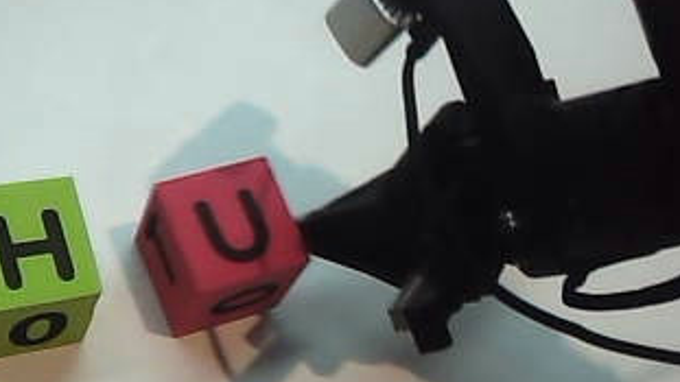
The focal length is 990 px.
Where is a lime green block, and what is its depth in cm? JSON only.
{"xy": [16, 247], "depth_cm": 36.8}
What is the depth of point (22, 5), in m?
0.48
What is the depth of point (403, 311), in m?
0.31
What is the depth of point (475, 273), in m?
0.33
